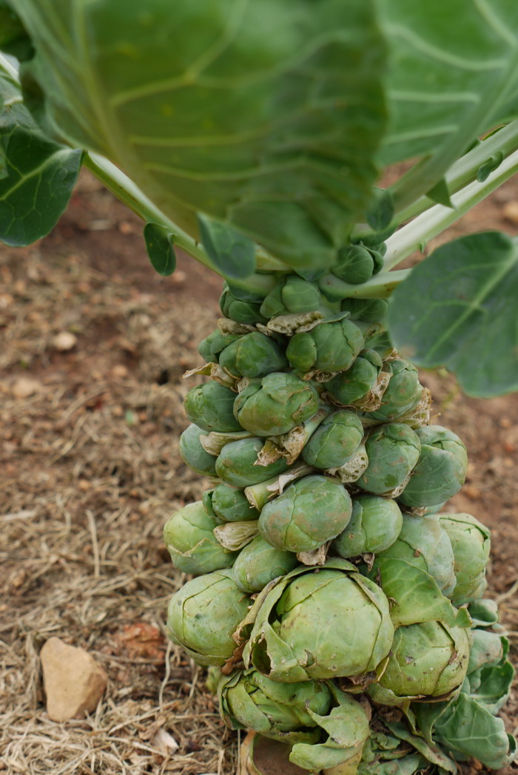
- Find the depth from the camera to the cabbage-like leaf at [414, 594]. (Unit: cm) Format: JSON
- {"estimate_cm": 38.9}
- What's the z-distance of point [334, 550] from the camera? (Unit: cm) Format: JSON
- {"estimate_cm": 40.0}
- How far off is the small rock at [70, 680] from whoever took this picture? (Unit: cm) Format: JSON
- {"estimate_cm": 46.6}
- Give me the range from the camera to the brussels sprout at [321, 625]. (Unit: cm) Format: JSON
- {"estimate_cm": 36.9}
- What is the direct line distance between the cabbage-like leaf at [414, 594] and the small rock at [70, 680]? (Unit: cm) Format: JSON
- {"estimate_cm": 17.0}
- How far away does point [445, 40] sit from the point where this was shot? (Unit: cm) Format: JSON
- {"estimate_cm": 28.6}
